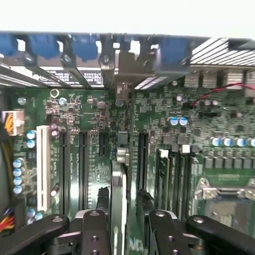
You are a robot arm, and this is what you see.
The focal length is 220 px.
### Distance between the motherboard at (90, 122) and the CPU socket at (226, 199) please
~0.168 m

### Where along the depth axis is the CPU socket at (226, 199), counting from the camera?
~0.240 m

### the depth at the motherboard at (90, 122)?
~0.224 m

